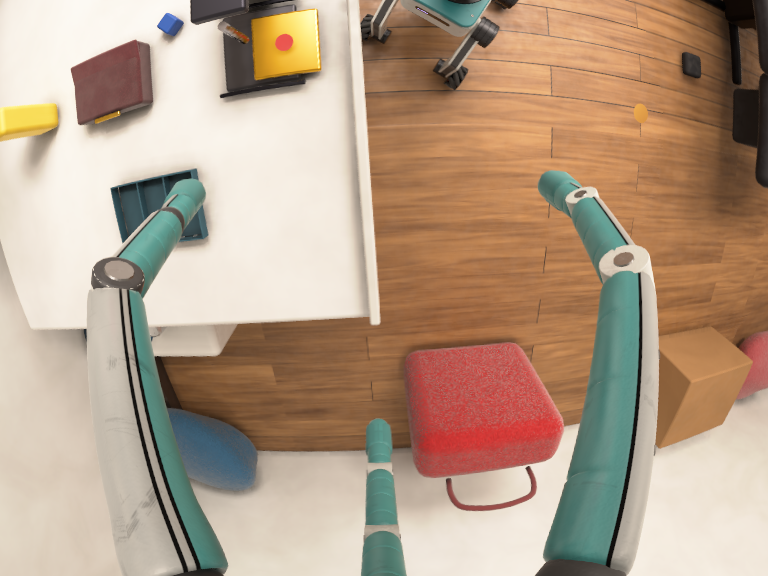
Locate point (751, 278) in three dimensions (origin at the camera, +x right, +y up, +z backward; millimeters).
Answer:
(2478, 64, -1641)

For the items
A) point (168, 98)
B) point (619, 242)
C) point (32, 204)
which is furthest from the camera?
point (32, 204)

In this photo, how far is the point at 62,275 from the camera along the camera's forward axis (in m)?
0.706

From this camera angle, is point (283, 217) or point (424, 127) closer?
point (283, 217)

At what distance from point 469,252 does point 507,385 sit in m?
0.571

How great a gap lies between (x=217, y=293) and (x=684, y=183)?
2056 mm

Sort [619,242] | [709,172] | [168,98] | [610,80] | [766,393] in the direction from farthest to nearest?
[766,393], [709,172], [610,80], [168,98], [619,242]

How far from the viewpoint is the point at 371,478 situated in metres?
0.167

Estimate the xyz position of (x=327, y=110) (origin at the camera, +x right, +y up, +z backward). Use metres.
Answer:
(-0.100, 0.313, -0.602)

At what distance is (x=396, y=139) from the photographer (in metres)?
1.339

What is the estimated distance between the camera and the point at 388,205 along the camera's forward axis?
1446mm

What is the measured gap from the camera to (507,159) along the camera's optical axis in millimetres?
1375

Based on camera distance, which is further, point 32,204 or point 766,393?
point 766,393

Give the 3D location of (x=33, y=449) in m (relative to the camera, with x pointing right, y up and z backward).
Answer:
(-1.209, -0.557, -0.790)

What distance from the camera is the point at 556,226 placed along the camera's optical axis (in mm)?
1494

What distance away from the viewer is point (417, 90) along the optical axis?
1261mm

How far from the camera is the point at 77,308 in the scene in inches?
29.37

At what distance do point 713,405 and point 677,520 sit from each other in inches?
27.33

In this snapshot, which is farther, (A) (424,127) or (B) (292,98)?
(A) (424,127)

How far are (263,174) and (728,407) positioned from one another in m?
2.664

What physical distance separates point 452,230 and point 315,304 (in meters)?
0.890

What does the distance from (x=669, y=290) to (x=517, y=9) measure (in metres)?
1.624

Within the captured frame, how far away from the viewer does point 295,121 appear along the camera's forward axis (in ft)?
1.993
